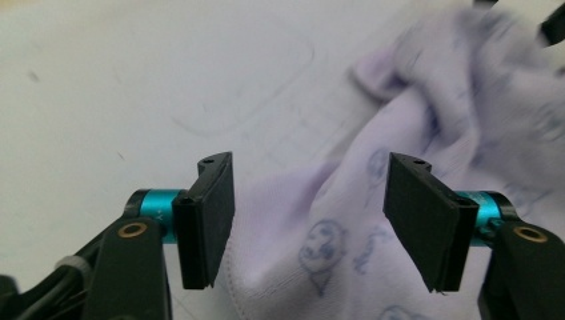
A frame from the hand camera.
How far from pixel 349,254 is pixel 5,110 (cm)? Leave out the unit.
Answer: 22.6
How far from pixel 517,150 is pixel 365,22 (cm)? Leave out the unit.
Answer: 17.9
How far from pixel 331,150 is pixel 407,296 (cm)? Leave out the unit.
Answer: 10.2
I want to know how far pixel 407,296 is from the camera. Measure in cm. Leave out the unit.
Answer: 11.8
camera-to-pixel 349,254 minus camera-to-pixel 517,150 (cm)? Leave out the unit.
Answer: -4.0
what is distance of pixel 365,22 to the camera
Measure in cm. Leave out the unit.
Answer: 27.8
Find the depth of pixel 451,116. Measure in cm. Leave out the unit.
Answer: 16.4
